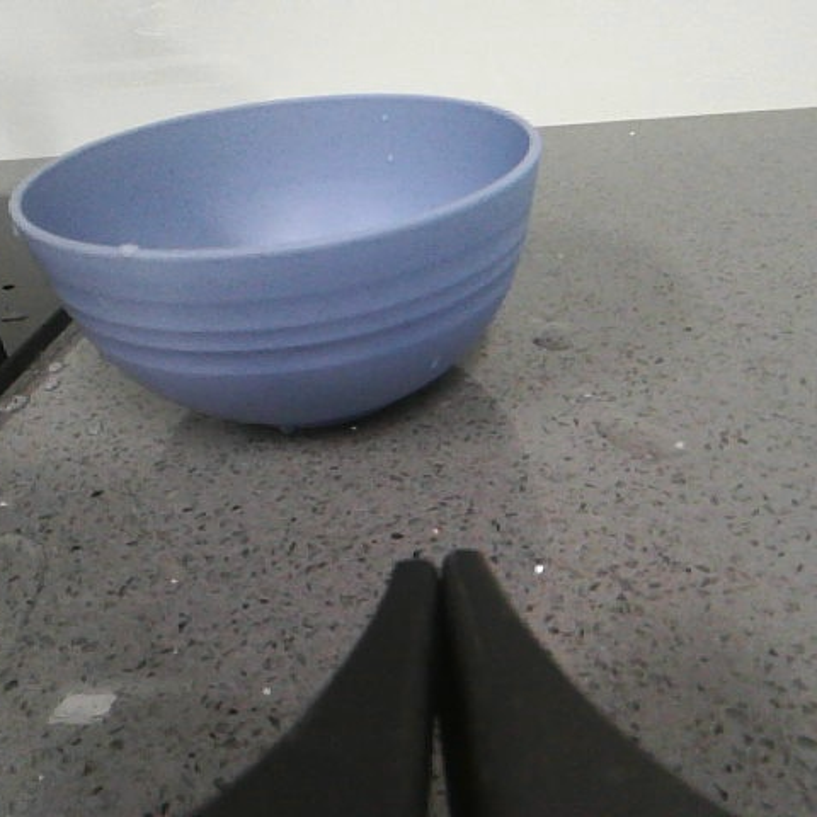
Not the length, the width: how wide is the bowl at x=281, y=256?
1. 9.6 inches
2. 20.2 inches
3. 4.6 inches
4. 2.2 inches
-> 3
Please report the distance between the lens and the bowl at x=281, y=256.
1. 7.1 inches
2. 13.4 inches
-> 1
